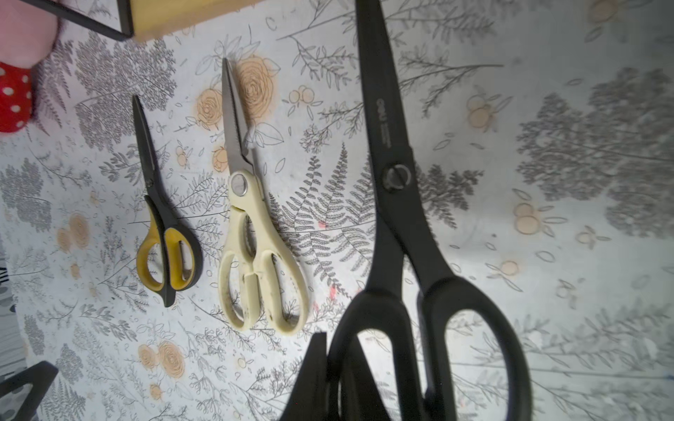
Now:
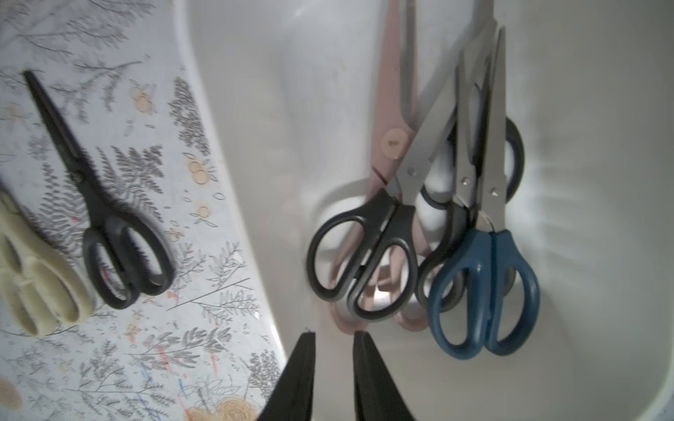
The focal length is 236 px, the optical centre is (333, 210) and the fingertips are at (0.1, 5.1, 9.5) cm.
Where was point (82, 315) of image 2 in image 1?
[297, 328]
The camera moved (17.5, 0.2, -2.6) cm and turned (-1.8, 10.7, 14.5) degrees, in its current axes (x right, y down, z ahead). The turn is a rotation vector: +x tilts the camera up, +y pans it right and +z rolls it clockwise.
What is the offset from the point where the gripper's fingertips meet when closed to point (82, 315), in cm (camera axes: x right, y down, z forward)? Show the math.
Match in image 1: (297, 328)
Lens distortion: small
With the camera's turn undone = (297, 328) rotated by (1.8, -10.7, -14.5) degrees = (283, 334)
Shift in x = 283 - 82 = 201 px
Pixels from centre = 283 - 333 = -50 px
Depth = (focal length * move right - pixels from centre * move ahead) / shift = (236 * 17.5 - (-50) * (-2.6)) / 201 = (4130 - 130) / 201 = 4000 / 201 = 19.9 cm
Right of the camera ≈ -21.2 cm
Down from the camera ≈ 8.3 cm
From the fingertips = (right, down, depth) - fingertips = (-21.2, 8.3, 19.9) - (0.1, 5.1, 9.5) = (-21.3, 3.2, 10.4) cm
Between the fingers? no
